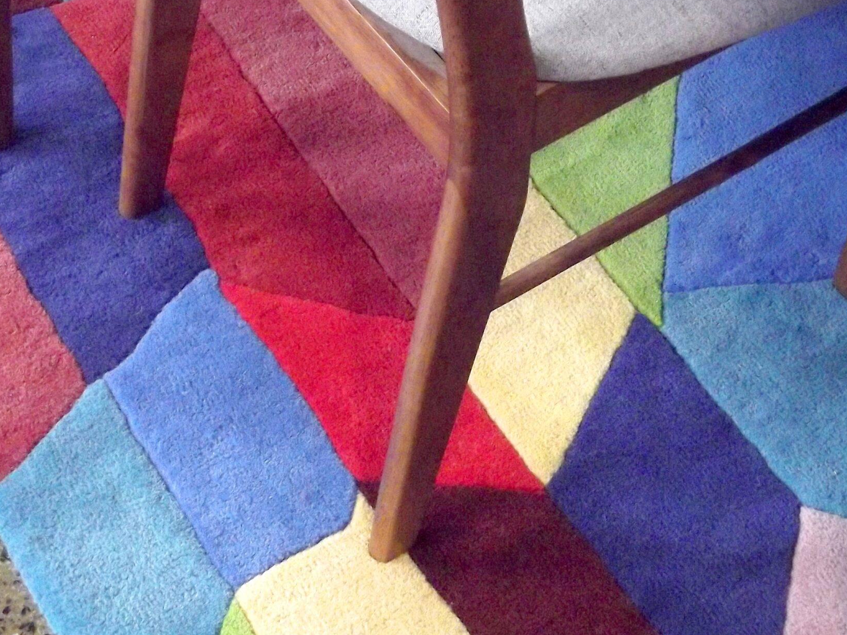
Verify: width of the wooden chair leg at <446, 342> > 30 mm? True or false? true
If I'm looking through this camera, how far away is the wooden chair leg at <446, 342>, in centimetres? 132.6 cm
